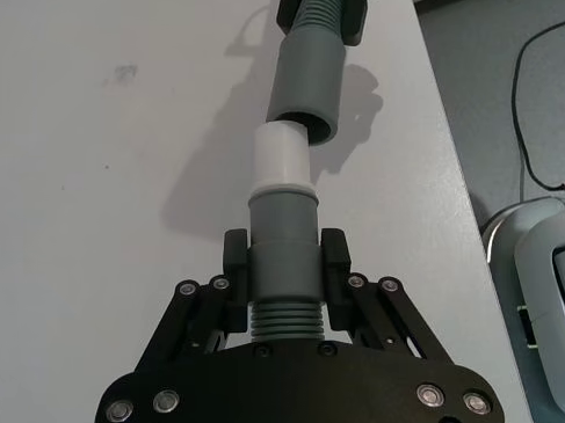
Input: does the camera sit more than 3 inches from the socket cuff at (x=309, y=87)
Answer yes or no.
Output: yes
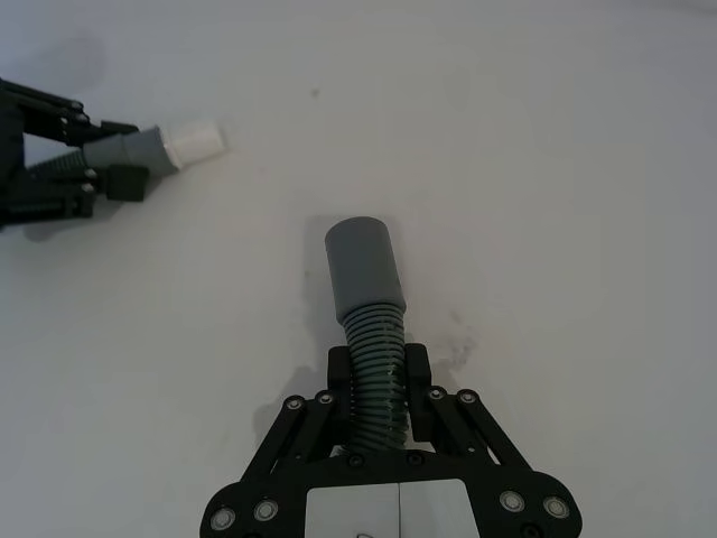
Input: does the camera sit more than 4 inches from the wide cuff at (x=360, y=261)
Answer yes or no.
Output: yes
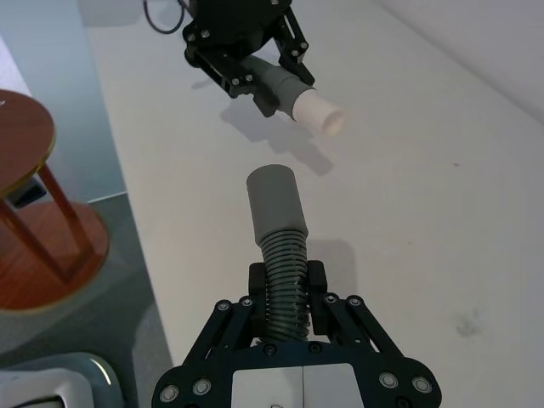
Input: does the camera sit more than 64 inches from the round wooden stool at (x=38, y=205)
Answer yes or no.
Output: no
